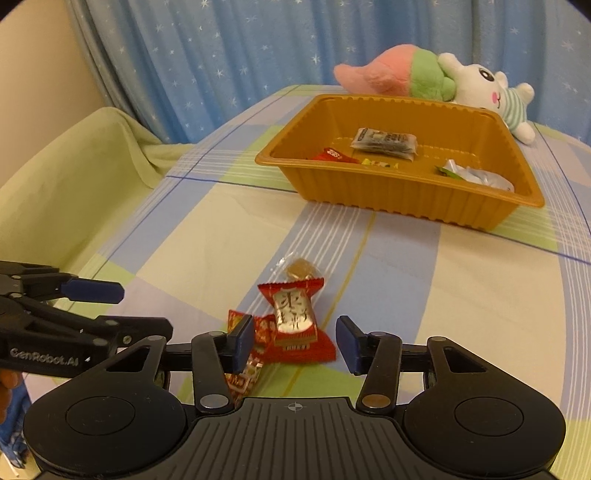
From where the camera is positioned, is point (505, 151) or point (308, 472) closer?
point (308, 472)

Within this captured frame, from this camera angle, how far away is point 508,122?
12.55 inches

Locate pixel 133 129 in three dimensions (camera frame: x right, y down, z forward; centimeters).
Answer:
(-73.1, -57.6, 100.6)

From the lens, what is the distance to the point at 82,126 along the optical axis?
822 millimetres

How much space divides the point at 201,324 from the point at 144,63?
1204mm

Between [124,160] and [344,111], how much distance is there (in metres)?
1.077

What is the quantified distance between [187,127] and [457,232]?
1125 mm

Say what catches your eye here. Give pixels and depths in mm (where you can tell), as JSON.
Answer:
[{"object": "green cloth-covered seat", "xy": [74, 177], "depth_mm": 824}, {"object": "clear-wrapped brown candy", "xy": [300, 268]}, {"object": "orange tray", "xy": [403, 201], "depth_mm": 245}]

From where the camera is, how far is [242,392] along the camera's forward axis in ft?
0.572

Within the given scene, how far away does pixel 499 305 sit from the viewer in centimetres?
18.5

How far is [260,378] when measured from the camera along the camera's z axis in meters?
0.192

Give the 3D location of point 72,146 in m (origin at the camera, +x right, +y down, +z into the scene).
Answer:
(-0.906, -0.447, 0.787)

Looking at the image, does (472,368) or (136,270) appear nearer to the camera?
(472,368)

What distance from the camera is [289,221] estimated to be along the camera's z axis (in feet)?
0.971

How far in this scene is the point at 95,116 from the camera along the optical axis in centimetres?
86.4

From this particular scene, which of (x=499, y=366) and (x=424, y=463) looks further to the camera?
(x=499, y=366)

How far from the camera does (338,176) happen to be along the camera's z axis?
0.802 ft

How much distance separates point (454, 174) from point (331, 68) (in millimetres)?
538
